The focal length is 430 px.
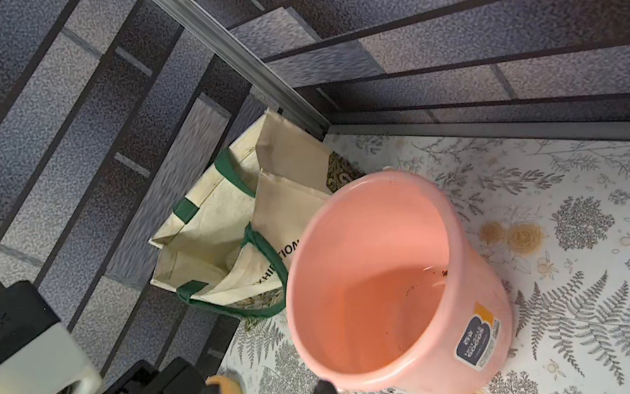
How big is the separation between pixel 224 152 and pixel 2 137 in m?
0.34

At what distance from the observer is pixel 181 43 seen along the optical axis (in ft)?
2.45

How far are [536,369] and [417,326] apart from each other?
5.18 inches

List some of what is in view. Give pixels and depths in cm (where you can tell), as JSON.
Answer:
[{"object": "tote", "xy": [242, 209]}, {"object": "salmon bucket", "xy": [364, 307], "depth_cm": 57.2}]

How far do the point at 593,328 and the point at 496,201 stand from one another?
6.88 inches

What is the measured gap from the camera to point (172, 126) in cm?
75.7

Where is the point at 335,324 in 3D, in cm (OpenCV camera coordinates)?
(2.1, 14.1, 52.8)

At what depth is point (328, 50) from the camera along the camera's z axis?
2.289ft

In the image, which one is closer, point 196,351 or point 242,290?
point 242,290

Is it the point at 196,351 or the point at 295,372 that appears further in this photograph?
the point at 196,351

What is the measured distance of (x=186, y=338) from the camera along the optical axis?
83.5 cm

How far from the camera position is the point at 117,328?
739mm

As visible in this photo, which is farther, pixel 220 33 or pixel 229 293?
pixel 220 33

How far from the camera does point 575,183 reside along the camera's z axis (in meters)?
0.54

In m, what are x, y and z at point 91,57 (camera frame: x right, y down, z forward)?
(-0.372, -0.215, 0.648)

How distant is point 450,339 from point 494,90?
36.4cm

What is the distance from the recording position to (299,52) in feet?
2.42

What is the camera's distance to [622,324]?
45.7cm
